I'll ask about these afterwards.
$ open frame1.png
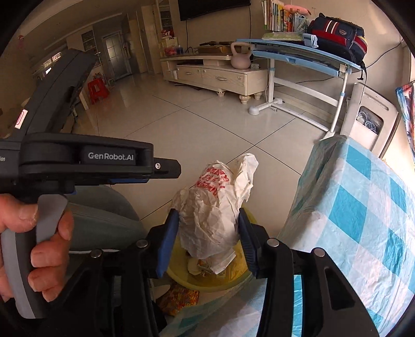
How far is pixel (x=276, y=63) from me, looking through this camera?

1065 mm.

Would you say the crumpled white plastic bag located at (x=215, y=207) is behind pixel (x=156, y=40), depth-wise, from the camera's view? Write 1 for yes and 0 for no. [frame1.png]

0

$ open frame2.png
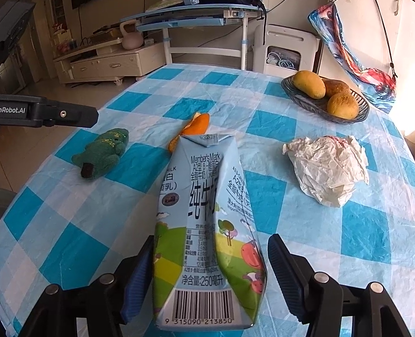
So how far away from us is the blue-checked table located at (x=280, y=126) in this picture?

229 mm.

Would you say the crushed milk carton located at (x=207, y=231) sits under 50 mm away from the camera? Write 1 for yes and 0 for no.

0

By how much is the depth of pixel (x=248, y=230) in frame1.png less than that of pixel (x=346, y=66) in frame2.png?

665 mm.

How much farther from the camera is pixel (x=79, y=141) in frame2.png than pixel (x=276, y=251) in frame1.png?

163 mm.

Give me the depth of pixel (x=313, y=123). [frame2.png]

235 mm.

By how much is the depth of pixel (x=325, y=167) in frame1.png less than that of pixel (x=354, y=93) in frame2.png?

68 mm.

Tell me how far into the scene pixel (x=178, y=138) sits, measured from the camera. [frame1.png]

1014 mm.

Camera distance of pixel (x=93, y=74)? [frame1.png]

2957 mm.

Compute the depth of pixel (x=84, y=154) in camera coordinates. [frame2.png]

174 mm.

